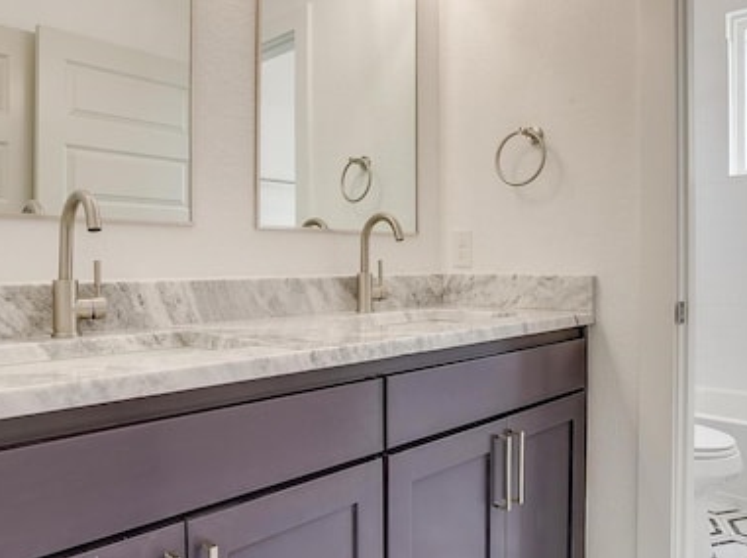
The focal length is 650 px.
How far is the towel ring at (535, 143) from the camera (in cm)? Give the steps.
Edge pixels: (521, 126), (521, 188)
Real size ≈ 17.9 cm
Apparent size = 188 - 126 = 62 px
Depth = focal length * real size / apparent size = 650 * 17.9 / 62 = 187.7 cm
